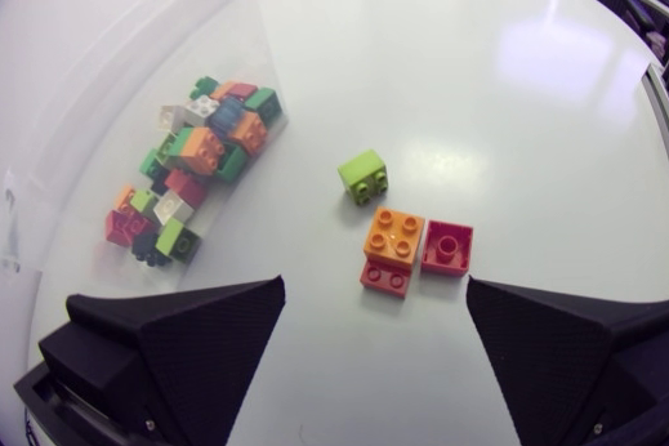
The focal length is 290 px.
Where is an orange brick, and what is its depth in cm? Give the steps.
Pixel: (393, 237)
Opposite edges: (369, 231), (418, 244)
Size in pixels = √((418 − 369)² + (244 − 231)²) = 51 px
Real size ≈ 3.1 cm
Distance = focal length × real size ÷ size in pixels = 290 × 3.1 ÷ 51 = 17.6 cm
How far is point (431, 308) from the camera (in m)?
0.195
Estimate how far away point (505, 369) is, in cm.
7.3
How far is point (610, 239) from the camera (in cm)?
19.5
